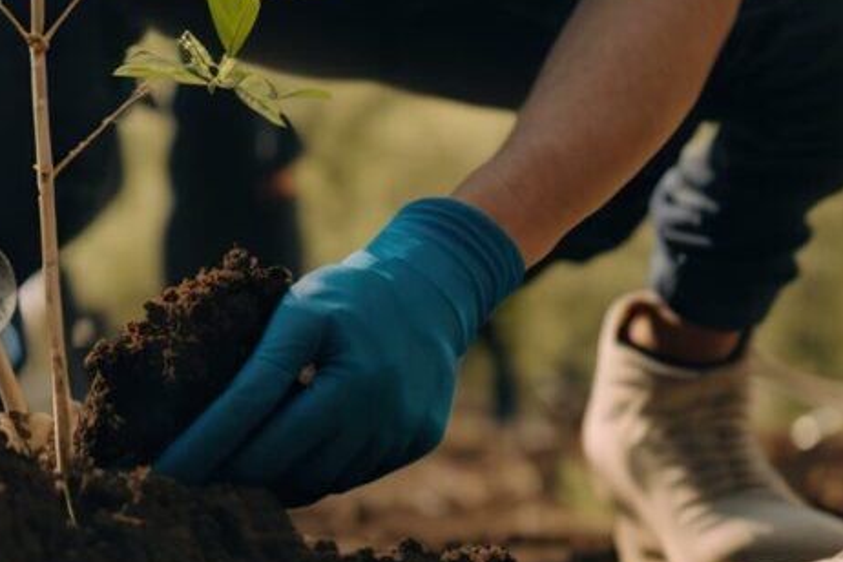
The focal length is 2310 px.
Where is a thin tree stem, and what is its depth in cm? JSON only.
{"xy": [42, 115], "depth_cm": 100.8}
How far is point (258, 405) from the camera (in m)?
1.095
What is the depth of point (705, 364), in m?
1.600
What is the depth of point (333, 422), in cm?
110.2
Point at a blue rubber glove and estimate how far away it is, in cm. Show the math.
Pixel: (356, 360)
Endpoints: (181, 480), (499, 228)
Span in the image = √((499 − 181)² + (480 − 228)²) = 406 px
Actual span ≈ 19.7 cm
Distance from the camera = focal length × actual span / span in the image = 2310 × 19.7 / 406 = 112.1 cm
